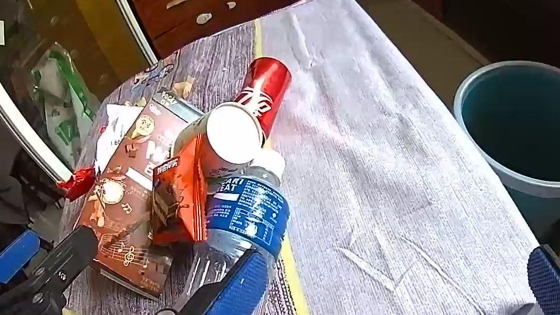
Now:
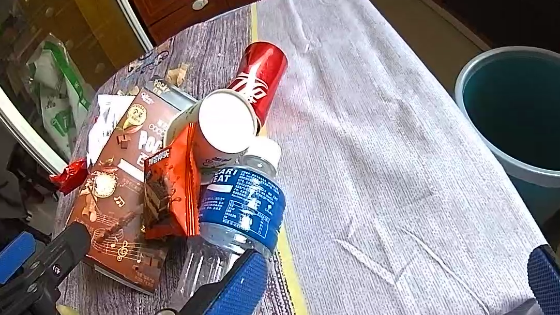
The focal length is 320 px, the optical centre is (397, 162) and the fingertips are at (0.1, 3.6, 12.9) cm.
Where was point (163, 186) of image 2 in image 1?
[171, 193]
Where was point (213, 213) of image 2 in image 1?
[220, 220]
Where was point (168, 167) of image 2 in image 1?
[177, 176]
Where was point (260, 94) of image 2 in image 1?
[265, 108]
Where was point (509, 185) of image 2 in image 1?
[505, 196]
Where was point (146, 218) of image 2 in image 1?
[153, 225]
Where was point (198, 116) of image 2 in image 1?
[206, 128]
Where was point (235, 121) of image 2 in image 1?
[241, 134]
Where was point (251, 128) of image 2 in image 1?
[257, 140]
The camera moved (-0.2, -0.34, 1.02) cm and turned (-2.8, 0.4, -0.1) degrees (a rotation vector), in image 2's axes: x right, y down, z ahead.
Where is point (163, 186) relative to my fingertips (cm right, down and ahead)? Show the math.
Match in image 1: (171, 193)
Lens distortion: too large to triangulate
Depth: about 17.6 cm
Right of the camera: about -16.1 cm
Down from the camera: about 1.6 cm
Offset = (right, down, depth) - fingertips = (-16.1, 1.6, 17.6) - (0.1, 3.6, 12.9) = (-16.2, -2.0, 4.7) cm
Between the fingers? no
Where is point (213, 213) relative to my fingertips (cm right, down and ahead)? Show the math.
Match in image 1: (220, 220)
Lens distortion: too large to triangulate
Depth: about 18.6 cm
Right of the camera: about -12.3 cm
Down from the camera: about 3.4 cm
Offset = (right, down, depth) - fingertips = (-12.3, 3.4, 18.6) - (0.1, 3.6, 12.9) = (-12.4, -0.2, 5.7) cm
Between the fingers? no
